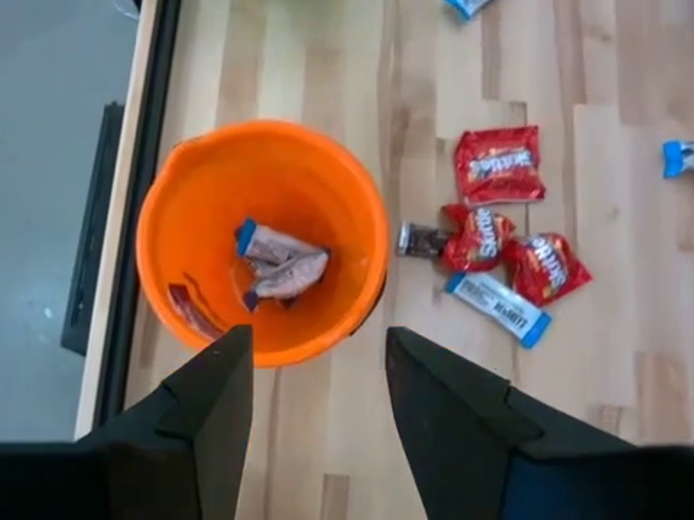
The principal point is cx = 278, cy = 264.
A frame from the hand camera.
Determine the 3D coordinates of the red candy packet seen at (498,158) in the camera frame, defined as x right, y down, z forward, and express them in mm. (206, -100, 438)
